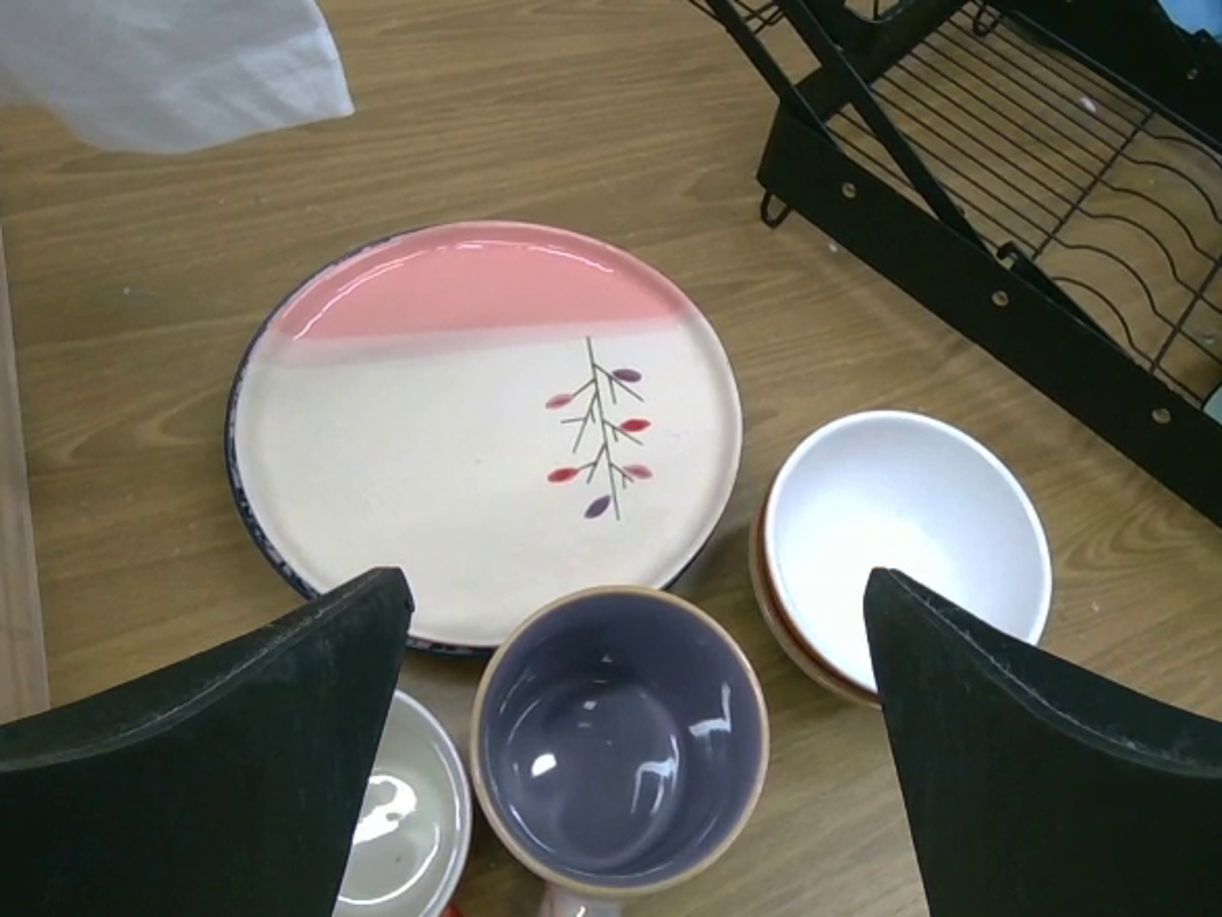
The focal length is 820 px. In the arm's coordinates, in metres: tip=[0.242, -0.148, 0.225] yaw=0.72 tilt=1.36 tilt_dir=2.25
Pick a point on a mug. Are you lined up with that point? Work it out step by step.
Mug: pixel (619, 737)
Spot straight below the gripper: (572, 765)
Offset right in the picture ≈ 0.018 m
Offset up in the picture ≈ 0.010 m
Picture right, in the arm's axes = (cos(yaw), sin(yaw)) = (cos(0.72), sin(0.72)) = (0.752, 0.659)
Picture up, in the arm's axes = (-sin(yaw), cos(yaw)) = (-0.659, 0.752)
Move = offset right · picture right + offset up · picture up = 0.018 · (0.752, 0.659) + 0.010 · (-0.659, 0.752) = (0.007, 0.019) m
Goal = tip + move = (0.242, -0.148) + (0.007, 0.019) = (0.249, -0.129) m
Length of the move = √(0.007² + 0.019²) = 0.02025 m
Lined up (within 0.02 m)? 0.02025 ≥ 0.02, so no
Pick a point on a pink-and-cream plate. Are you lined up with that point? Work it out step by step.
Pink-and-cream plate: pixel (490, 409)
Spot straight below the gripper: (572, 765)
Offset right in the picture ≈ -0.044 m
Offset up in the picture ≈ 0.140 m
Picture right, in the arm's axes = (cos(yaw), sin(yaw)) = (cos(0.72), sin(0.72)) = (0.752, 0.659)
Picture up, in the arm's axes = (-sin(yaw), cos(yaw)) = (-0.659, 0.752)
Move = offset right · picture right + offset up · picture up = -0.044 · (0.752, 0.659) + 0.140 · (-0.659, 0.752) = (-0.125, 0.076) m
Goal = tip + move = (0.242, -0.148) + (-0.125, 0.076) = (0.117, -0.072) m
Length of the move = √((-0.125)² + 0.076²) = 0.146 m
Lined up (within 0.02 m)? 0.146 ≥ 0.02, so no
